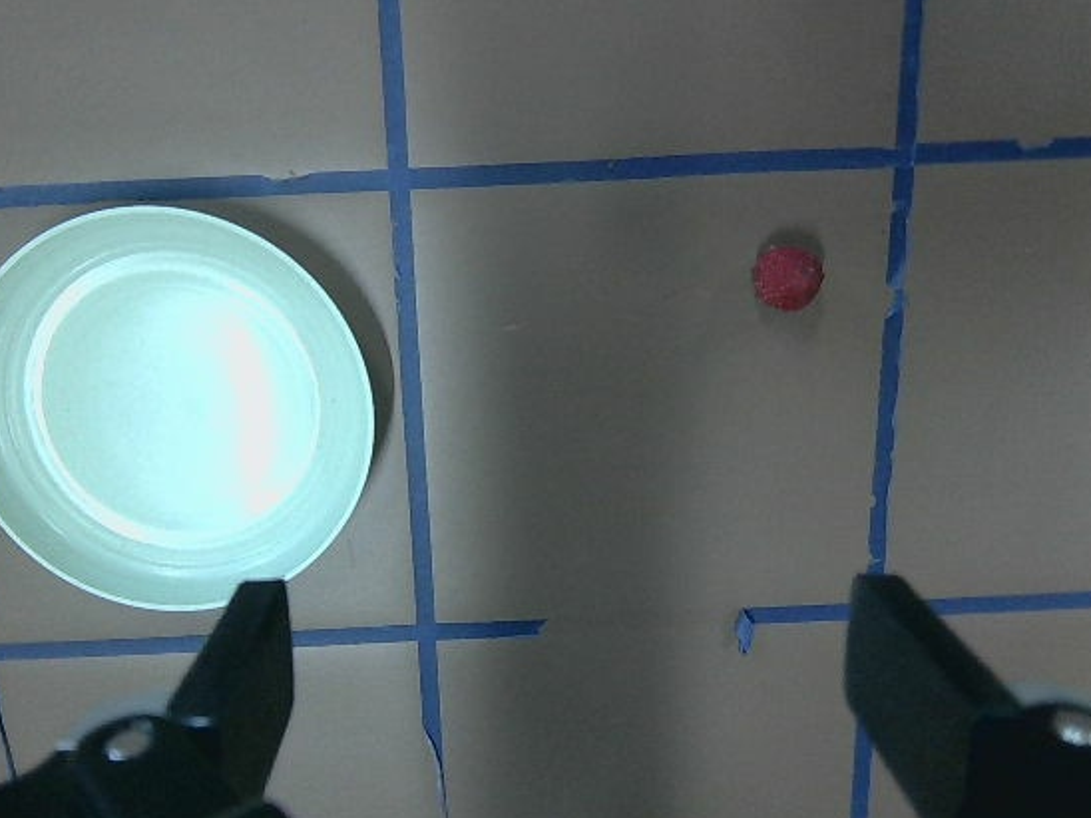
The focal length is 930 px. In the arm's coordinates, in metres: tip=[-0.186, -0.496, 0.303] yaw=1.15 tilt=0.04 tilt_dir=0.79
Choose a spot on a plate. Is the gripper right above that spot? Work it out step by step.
Plate: pixel (162, 397)
Spot straight below the gripper: (515, 321)
Gap right in the image ≈ -0.175 m
Gap up in the image ≈ -0.032 m
Image right, in the arm's axes = (cos(yaw), sin(yaw)) = (cos(1.15), sin(1.15)) = (0.408, 0.913)
Image up, in the arm's axes = (-sin(yaw), cos(yaw)) = (-0.913, 0.408)
Move = gap right × image right + gap up × image up = -0.175 × (0.408, 0.913) + (-0.032) × (-0.913, 0.408) = (-0.042, -0.173) m
Target = tip + move = (-0.186, -0.496) + (-0.042, -0.173) = (-0.228, -0.669) m
Length of the move = √((-0.042)² + (-0.173)²) = 0.178 m
Lined up (within 0.02 m)? 0.178 ≥ 0.02, so no
